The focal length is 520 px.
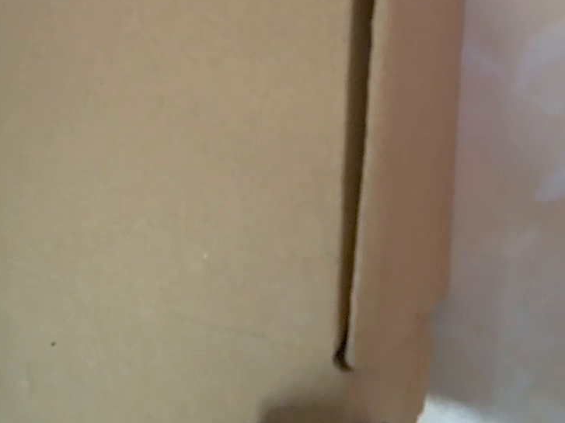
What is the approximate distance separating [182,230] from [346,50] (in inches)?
1.81

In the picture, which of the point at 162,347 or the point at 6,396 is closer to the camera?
the point at 162,347

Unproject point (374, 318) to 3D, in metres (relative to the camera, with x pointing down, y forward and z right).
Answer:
(0.017, 0.093, 0.016)

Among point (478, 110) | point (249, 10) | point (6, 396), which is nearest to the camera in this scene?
point (249, 10)

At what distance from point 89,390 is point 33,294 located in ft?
0.086

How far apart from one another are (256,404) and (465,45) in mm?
88

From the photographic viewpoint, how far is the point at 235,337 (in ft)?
0.329

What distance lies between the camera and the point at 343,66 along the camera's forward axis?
0.274 ft

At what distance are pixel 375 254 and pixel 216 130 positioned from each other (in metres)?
0.036

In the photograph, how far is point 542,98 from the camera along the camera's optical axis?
113 mm

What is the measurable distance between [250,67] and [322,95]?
0.015 meters

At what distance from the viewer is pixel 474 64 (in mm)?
120

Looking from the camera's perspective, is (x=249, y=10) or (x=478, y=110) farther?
(x=478, y=110)

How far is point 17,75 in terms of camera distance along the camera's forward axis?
128 mm

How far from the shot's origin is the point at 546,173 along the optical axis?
11.5 centimetres

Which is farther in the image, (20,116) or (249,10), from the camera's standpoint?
(20,116)

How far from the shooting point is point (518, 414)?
126 millimetres

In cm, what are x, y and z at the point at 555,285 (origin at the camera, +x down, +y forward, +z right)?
(1.5, 11.7, 6.2)

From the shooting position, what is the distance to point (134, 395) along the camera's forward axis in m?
0.117

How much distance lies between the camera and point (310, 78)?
3.41 inches

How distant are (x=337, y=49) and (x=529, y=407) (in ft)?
0.305

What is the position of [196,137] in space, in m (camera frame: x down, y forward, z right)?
(-0.014, 0.100, -0.016)

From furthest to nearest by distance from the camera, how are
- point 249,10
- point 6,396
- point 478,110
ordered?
point 6,396, point 478,110, point 249,10
